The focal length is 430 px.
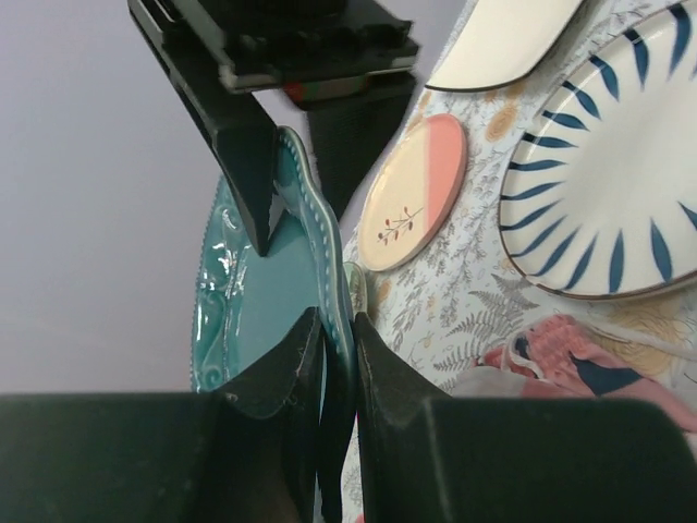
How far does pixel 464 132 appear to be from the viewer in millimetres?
466

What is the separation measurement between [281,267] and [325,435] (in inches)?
3.55

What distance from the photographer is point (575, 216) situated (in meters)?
0.29

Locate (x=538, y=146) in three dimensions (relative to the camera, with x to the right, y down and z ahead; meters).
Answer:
(0.163, -0.097, 0.347)

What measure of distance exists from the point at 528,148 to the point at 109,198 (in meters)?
0.55

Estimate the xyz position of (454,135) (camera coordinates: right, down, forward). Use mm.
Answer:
(129, -146, 479)

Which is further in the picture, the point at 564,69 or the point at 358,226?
the point at 358,226

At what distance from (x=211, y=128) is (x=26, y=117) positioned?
56.7cm

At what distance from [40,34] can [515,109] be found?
57.0cm

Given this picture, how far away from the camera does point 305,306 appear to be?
6.74 inches

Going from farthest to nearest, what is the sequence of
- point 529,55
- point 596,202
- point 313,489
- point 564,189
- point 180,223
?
point 180,223, point 529,55, point 564,189, point 596,202, point 313,489

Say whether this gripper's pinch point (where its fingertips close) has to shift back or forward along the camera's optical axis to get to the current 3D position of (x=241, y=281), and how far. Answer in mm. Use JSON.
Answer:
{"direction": "forward", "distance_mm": 70}

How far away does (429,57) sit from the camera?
0.63 meters

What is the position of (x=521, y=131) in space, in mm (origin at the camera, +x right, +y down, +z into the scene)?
(168, -124, 393)

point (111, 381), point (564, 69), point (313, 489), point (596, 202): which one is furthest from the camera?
point (111, 381)

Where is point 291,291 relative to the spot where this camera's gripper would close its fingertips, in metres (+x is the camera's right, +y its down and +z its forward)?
(-0.019, -0.007, 0.032)

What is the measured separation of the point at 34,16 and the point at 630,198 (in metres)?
0.66

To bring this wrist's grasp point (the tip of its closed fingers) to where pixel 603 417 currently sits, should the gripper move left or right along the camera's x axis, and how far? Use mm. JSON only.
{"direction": "right", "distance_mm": 22}

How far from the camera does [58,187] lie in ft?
1.92

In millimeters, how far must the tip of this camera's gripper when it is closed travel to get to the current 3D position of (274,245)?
58

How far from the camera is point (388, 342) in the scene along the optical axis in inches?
18.25

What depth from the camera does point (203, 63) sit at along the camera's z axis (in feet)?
0.52

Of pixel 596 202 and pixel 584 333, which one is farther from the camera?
pixel 596 202

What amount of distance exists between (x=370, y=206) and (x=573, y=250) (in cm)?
36.0

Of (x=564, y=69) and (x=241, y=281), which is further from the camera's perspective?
(x=564, y=69)

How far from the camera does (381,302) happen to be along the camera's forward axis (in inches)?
20.01

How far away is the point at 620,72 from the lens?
30.1 centimetres
